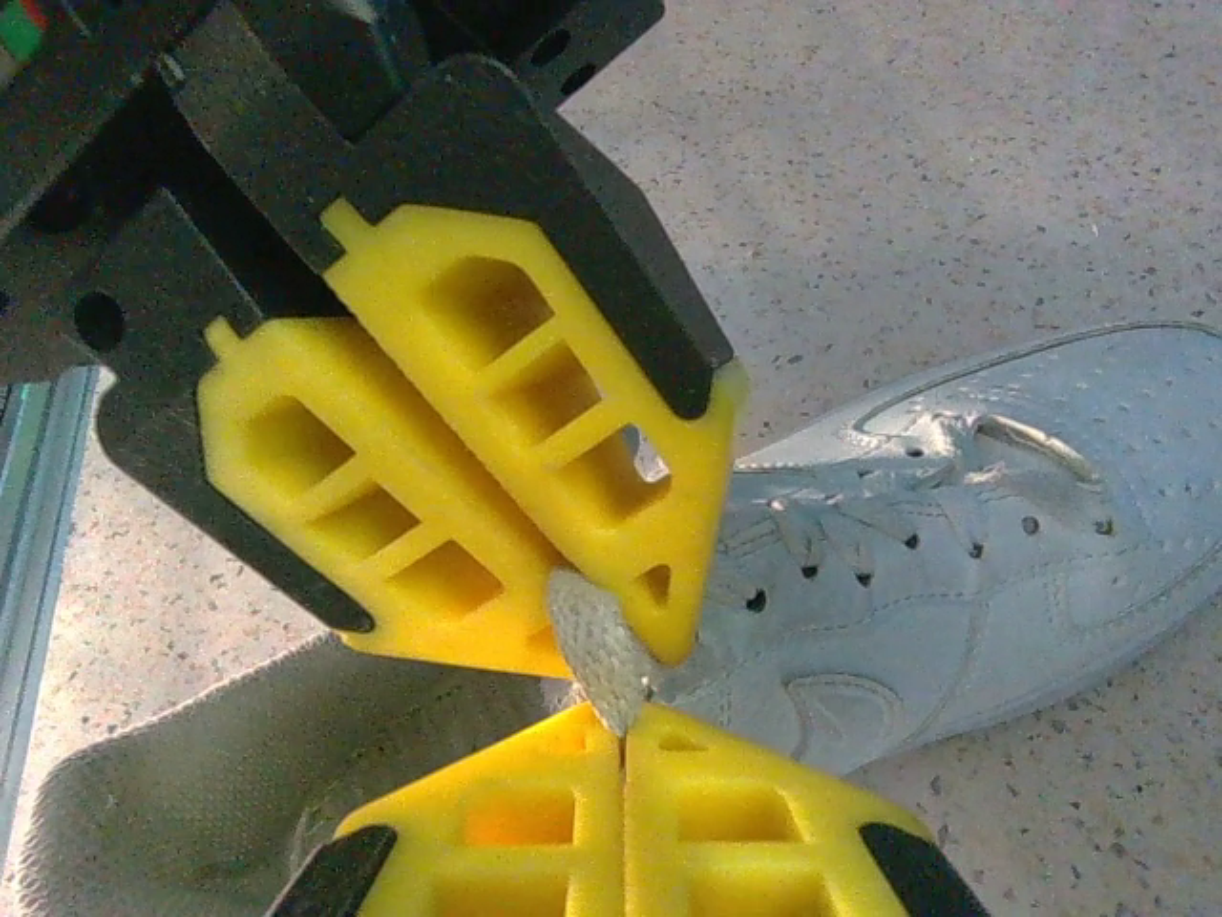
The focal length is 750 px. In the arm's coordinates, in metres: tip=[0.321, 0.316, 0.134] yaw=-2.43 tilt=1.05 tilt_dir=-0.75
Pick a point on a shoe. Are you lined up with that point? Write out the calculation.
Shoe: at (969, 543)
Spot straight below the gripper: (711, 851)
Offset right in the picture ~ 0.060 m
Offset up in the picture ~ 0.046 m
Picture right, in the arm's axes = (cos(yaw), sin(yaw)) = (cos(-2.43), sin(-2.43)) = (-0.757, -0.653)
Picture up, in the arm's axes = (-sin(yaw), cos(yaw)) = (0.653, -0.757)
Move = offset right * picture right + offset up * picture up = 0.060 * (-0.757, -0.653) + 0.046 * (0.653, -0.757) = (-0.015, -0.074) m
Goal = tip + move = (0.321, 0.316) + (-0.015, -0.074) = (0.306, 0.242) m
Distance to move = sqrt((-0.015)**2 + (-0.074)**2) = 0.076 m
Lined up (within 0.02 m)? 0.076 >= 0.02, so no
